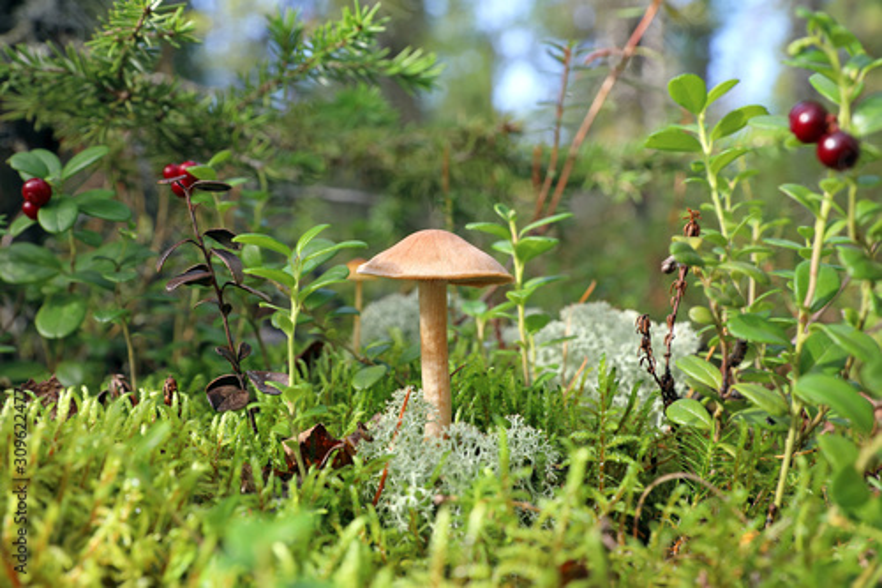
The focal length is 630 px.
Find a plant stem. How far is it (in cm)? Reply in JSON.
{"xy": [799, 346], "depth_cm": 12.4}
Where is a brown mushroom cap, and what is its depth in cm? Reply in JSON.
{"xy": [438, 262], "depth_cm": 13.7}
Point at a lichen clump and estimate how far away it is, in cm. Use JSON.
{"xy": [447, 459], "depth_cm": 14.3}
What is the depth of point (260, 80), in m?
0.23
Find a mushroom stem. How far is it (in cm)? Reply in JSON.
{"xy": [434, 354], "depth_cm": 15.5}
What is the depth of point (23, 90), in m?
0.21
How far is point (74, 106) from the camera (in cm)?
20.6
